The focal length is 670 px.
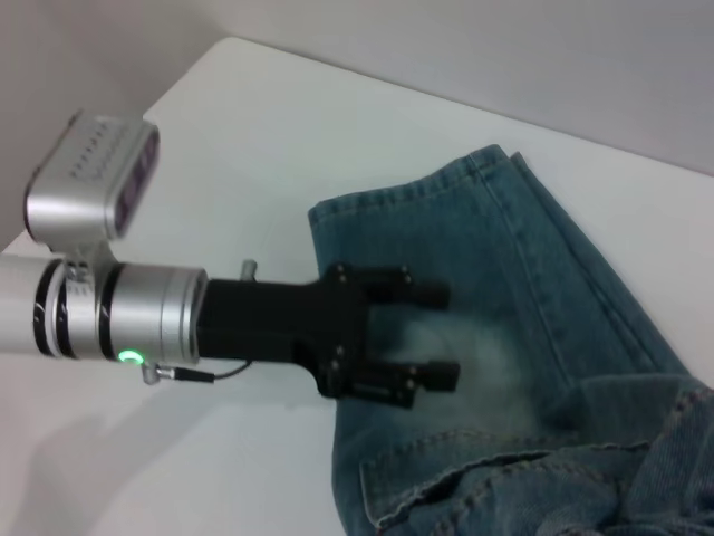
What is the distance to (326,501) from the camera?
44.4 centimetres

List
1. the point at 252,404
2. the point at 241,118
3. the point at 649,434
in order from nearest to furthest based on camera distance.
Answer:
the point at 649,434 < the point at 252,404 < the point at 241,118

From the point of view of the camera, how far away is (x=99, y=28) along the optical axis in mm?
997

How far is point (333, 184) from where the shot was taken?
62.5 cm

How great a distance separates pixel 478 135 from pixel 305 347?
0.941 ft

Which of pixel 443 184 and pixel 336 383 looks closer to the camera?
pixel 336 383

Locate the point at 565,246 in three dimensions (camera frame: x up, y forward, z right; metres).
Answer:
(0.016, 0.474, 0.140)

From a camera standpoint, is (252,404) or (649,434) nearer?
(649,434)

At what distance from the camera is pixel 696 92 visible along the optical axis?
1.325ft

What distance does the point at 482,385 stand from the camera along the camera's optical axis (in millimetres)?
445

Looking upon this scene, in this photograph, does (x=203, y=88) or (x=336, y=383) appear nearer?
(x=336, y=383)

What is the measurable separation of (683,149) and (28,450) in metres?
0.576

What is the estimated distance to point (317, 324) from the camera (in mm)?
377

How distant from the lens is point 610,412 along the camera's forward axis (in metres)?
0.391

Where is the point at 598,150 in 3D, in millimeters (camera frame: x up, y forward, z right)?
(90, 513, 176)

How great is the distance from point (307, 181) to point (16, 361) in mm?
338

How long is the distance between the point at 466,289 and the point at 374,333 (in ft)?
0.249

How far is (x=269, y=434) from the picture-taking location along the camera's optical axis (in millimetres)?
494

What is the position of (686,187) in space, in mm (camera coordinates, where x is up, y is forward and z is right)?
(56, 464, 219)

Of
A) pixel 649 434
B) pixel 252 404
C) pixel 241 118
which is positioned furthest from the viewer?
pixel 241 118

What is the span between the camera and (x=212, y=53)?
87.5 centimetres

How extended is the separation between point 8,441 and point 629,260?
545mm

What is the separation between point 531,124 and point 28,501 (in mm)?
516
